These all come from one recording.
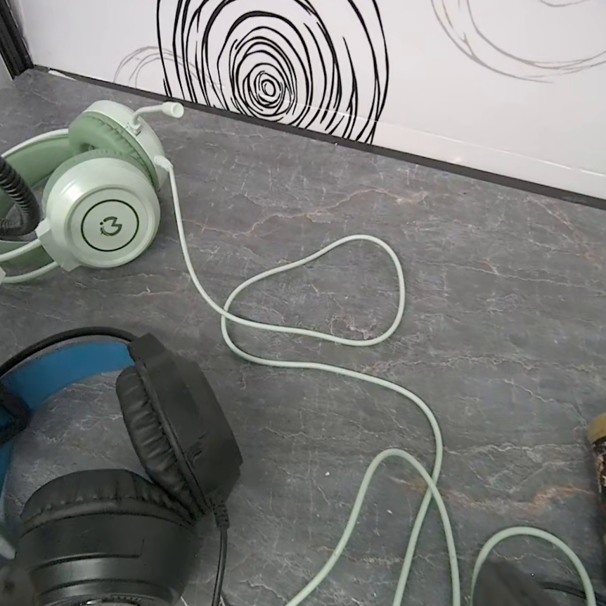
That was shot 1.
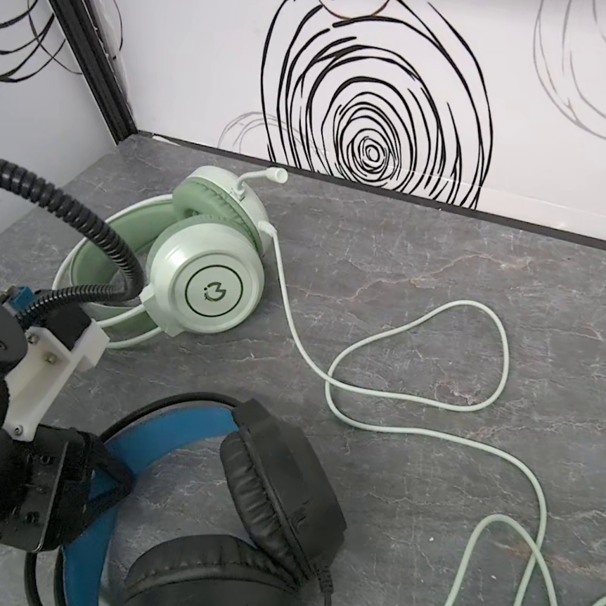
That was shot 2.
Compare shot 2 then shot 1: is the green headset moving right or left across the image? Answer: Left
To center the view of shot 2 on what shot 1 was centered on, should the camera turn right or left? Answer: Right
